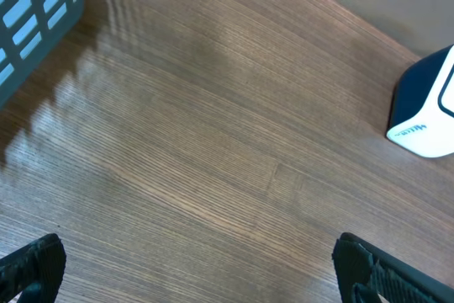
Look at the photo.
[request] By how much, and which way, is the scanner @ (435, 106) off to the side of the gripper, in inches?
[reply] About 11.1in to the right.
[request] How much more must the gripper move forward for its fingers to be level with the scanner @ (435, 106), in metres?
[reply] 0.244m.
